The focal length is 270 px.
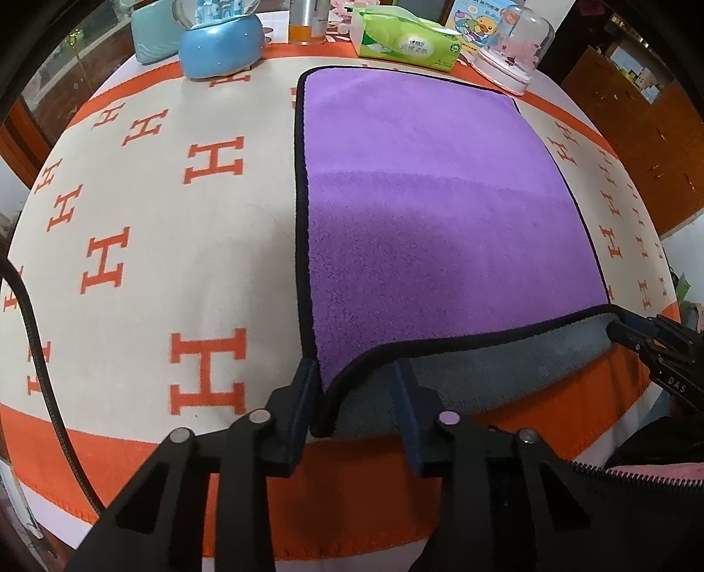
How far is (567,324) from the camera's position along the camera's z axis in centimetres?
15.5

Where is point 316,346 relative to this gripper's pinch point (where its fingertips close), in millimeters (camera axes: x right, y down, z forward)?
(-17, -10, 3)

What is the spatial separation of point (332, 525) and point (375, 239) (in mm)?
166

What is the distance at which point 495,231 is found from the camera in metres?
0.17

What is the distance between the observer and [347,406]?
11.9 centimetres

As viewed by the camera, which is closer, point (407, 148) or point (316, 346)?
point (316, 346)

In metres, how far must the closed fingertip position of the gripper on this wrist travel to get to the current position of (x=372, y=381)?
0.01

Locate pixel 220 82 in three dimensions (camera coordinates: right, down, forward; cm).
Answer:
(-13.9, -23.2, 19.6)

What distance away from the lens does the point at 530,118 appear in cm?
27.1

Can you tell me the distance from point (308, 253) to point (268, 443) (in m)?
0.10

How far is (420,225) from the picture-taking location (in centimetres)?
16.3

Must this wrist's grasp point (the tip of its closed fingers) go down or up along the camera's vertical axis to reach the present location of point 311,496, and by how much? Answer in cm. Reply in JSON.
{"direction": "down", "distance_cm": 7.0}

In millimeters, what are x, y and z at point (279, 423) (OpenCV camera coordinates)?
(-22, 40, 77)

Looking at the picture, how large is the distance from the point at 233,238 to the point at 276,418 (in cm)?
11.2

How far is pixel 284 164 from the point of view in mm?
169

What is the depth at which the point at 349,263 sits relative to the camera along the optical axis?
149 mm

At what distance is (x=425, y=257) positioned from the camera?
157 millimetres

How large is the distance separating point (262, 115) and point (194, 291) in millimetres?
159

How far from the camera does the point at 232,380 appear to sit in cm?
12.6

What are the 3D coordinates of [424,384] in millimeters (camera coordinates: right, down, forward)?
(37, 44, 129)

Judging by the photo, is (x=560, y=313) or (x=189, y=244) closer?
(x=189, y=244)

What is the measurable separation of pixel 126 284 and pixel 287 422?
0.465 feet

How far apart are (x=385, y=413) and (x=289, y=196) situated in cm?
13.8

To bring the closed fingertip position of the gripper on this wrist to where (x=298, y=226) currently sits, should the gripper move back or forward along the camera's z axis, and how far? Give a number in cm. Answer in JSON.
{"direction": "forward", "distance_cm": 2.2}

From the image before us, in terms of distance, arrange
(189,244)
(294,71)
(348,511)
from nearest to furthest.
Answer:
1. (348,511)
2. (189,244)
3. (294,71)

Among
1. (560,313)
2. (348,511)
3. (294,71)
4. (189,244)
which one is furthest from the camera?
(294,71)

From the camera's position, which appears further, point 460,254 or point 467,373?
point 460,254
